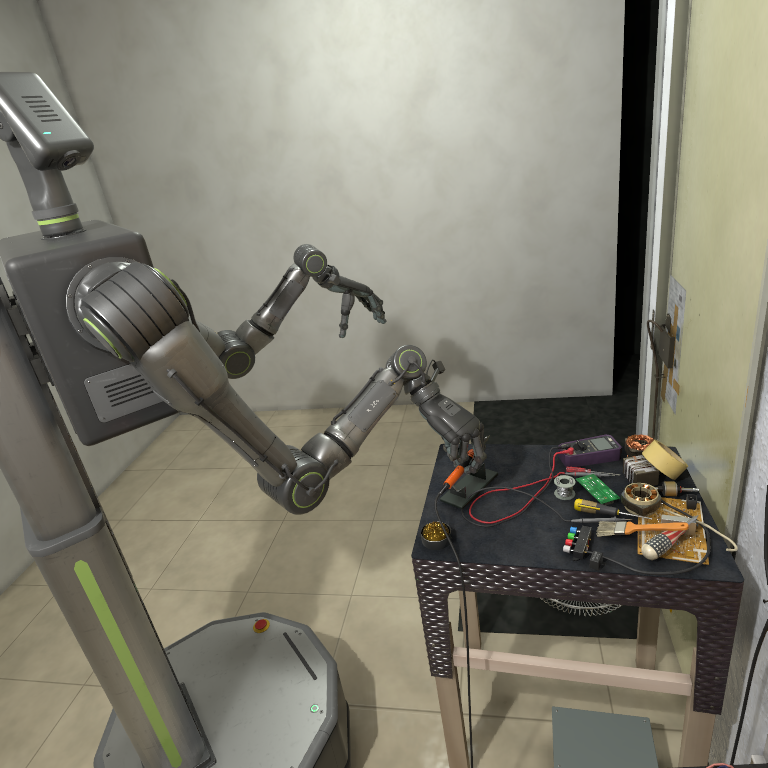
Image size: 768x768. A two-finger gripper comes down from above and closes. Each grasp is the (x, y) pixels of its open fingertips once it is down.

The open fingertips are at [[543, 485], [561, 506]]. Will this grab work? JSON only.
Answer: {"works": false, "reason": "slips"}

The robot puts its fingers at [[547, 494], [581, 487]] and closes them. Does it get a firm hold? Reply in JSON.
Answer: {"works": true}

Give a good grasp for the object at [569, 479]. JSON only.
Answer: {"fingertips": [[549, 490], [580, 492]]}

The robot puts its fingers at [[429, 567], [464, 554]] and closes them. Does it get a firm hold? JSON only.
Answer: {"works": false, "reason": "off_balance"}

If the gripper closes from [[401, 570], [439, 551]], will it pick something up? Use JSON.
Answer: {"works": false, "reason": "misses"}

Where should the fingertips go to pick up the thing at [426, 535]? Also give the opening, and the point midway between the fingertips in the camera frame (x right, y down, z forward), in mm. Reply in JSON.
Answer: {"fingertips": [[417, 544], [451, 533]], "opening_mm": 71, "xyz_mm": [100, 304, 1104]}

